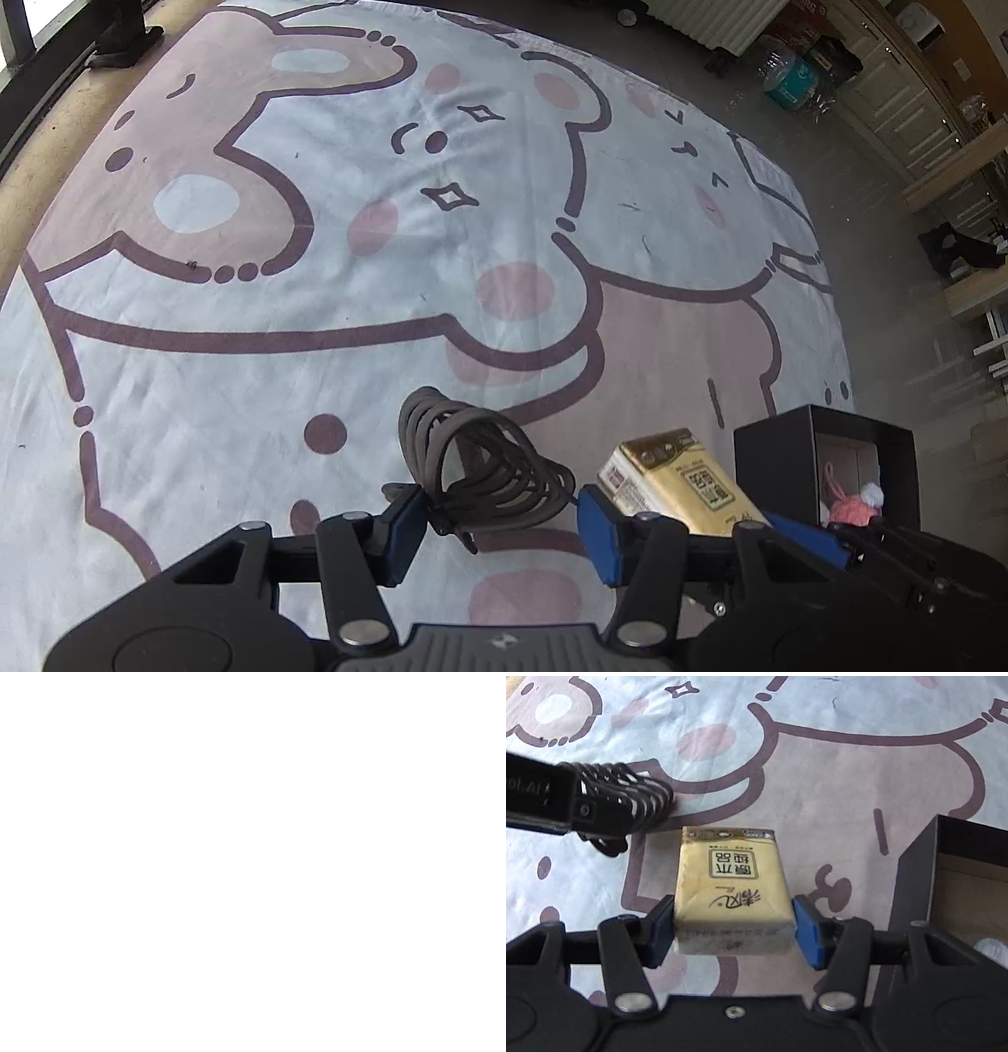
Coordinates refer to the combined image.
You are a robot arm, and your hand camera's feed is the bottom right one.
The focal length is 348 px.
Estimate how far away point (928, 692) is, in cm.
29.6
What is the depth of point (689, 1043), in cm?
4.7
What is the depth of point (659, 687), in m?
0.338
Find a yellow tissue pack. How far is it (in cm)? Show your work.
Position in the image: (730, 890)
Edges: (675, 891), (787, 891)
Apparent span = 787 - 675 = 112 px
Real span ≈ 4.4 cm
Distance = focal length * real span / apparent span = 348 * 4.4 / 112 = 13.7 cm
